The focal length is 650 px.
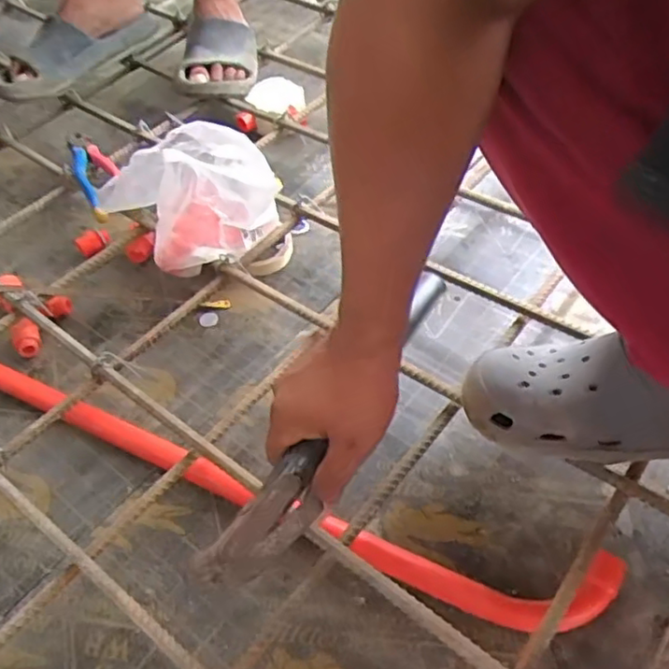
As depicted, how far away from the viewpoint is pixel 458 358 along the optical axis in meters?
0.742

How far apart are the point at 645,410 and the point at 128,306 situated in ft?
1.930

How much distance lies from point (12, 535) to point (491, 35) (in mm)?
619

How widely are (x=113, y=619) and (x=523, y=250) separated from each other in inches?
24.32

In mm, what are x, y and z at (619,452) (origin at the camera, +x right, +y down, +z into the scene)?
(232, 96, 530)

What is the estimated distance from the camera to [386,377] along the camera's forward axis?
448 millimetres

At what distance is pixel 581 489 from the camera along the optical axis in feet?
2.052

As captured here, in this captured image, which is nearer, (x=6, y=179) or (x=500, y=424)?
(x=500, y=424)

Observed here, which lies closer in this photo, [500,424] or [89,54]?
[500,424]

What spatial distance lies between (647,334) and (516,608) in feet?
0.811

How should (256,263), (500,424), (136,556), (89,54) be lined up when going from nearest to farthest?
(500,424) → (136,556) → (256,263) → (89,54)

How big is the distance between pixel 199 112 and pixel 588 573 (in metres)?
0.832

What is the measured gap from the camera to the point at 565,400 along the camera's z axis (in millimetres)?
528

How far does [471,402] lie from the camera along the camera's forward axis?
54.0 cm

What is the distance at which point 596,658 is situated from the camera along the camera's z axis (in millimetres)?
528

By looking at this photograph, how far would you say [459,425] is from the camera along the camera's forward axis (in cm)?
66.9

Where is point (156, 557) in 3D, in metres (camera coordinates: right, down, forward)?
(-0.171, 0.214, 0.625)

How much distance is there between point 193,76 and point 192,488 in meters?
0.641

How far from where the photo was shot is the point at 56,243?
0.921 meters

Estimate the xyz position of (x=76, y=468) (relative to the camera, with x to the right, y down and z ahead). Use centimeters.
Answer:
(-26.8, 13.9, 67.6)

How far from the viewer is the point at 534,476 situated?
64.0cm

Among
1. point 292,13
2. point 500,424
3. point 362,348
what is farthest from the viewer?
point 292,13

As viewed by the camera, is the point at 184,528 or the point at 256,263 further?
the point at 256,263
